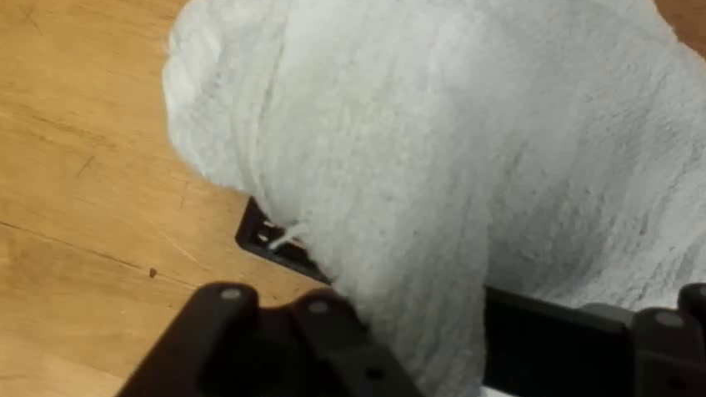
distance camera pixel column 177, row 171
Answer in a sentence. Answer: The depth is 35.2 cm.
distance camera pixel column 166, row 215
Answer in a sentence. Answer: The depth is 35.9 cm.
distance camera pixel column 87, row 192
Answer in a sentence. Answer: The depth is 35.8 cm.
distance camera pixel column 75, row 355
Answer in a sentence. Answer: The depth is 38.6 cm.
